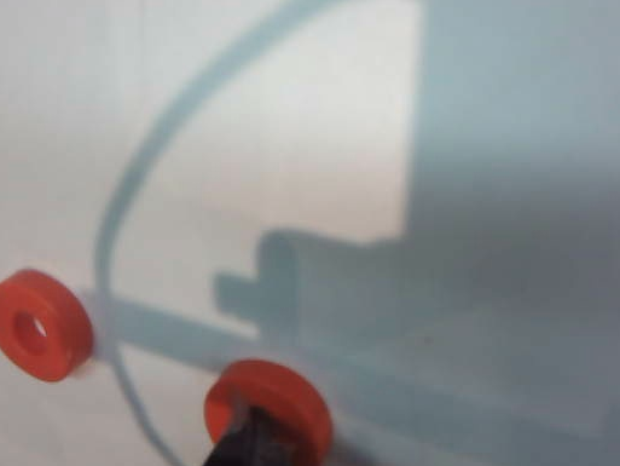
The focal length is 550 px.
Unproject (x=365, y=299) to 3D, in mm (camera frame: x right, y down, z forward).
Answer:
(8, 9, 78)

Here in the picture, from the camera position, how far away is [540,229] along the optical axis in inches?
2.49

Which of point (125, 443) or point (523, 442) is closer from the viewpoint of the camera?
point (523, 442)

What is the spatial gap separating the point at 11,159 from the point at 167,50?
3.9 centimetres

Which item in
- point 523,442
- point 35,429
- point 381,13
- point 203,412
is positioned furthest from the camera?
point 35,429

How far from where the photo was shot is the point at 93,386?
0.378 feet

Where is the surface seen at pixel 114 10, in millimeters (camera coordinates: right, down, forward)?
(-25, -28, 68)

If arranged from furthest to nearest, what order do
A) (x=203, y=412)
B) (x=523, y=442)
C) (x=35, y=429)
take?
1. (x=35, y=429)
2. (x=203, y=412)
3. (x=523, y=442)

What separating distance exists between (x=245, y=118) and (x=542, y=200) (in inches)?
1.44

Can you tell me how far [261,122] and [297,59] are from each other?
1.0 centimetres

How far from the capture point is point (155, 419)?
11.1 centimetres

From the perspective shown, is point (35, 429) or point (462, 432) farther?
point (35, 429)

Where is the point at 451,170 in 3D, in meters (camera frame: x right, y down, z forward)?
(0.016, -0.007, 0.062)

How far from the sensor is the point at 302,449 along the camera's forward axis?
0.091 meters

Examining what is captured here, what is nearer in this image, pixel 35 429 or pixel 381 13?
pixel 381 13

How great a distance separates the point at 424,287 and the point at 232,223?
29 mm

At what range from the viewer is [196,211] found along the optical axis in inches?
3.23

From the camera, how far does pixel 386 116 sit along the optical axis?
62 millimetres

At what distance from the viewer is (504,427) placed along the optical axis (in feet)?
0.261

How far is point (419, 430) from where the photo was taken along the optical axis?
0.086 meters

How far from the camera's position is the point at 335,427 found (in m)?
0.091

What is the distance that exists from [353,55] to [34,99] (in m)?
0.049
